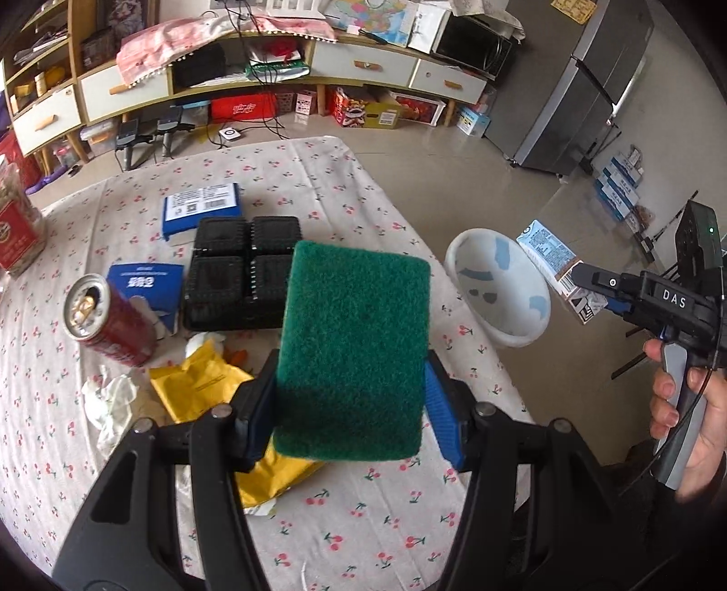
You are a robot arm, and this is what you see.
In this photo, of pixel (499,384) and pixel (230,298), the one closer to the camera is pixel (230,298).
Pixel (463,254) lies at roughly 16.8 inches from the camera.
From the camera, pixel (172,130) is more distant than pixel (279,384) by 25.5 inches.
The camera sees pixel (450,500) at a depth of 6.9 inches.
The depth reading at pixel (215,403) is 6.3 inches.
